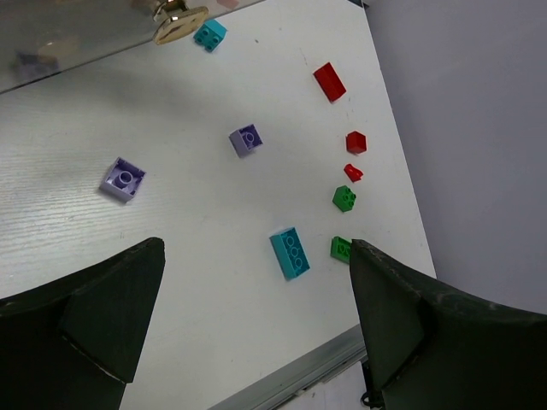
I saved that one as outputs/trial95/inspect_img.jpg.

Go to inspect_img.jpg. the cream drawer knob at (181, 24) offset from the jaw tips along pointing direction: 13.1 cm
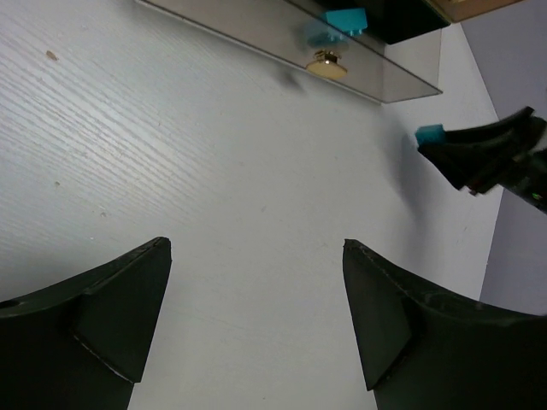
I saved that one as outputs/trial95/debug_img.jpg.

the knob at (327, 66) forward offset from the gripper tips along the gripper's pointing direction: 20.5 cm
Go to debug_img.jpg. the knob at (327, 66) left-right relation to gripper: right
